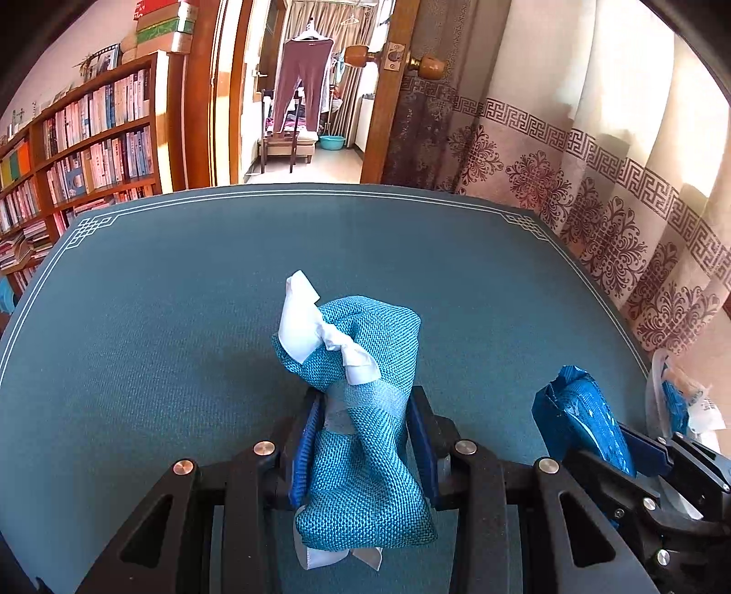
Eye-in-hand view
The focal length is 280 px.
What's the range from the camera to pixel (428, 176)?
71.6 cm
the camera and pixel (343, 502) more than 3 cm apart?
Yes
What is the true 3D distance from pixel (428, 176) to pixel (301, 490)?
81.9 cm
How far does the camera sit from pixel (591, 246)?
33.5 cm
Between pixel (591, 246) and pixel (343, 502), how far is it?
48.5 cm
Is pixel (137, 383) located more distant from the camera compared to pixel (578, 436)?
Yes
